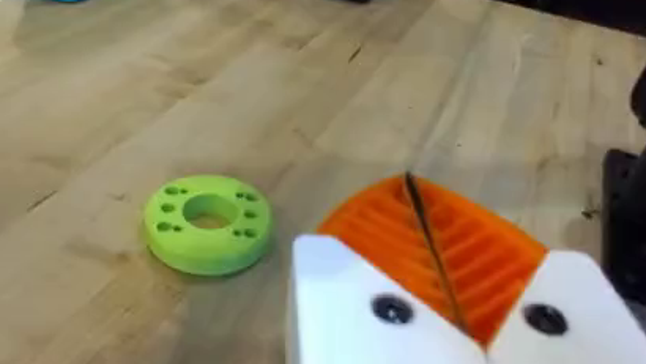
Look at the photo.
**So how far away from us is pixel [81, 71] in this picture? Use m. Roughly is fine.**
0.56 meters

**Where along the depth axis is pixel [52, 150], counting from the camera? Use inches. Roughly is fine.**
18 inches

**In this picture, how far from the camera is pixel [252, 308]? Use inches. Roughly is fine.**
14 inches

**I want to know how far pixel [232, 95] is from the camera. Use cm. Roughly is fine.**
57 centimeters

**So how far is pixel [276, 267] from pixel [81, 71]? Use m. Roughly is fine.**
0.32 meters

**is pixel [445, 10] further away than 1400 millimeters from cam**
no

